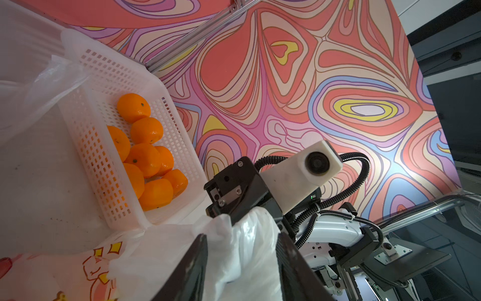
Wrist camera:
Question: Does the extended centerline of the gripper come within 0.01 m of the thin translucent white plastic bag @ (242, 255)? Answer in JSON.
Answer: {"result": false}

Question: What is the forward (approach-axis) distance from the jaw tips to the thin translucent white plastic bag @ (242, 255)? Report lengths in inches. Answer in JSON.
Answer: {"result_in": 0.3}

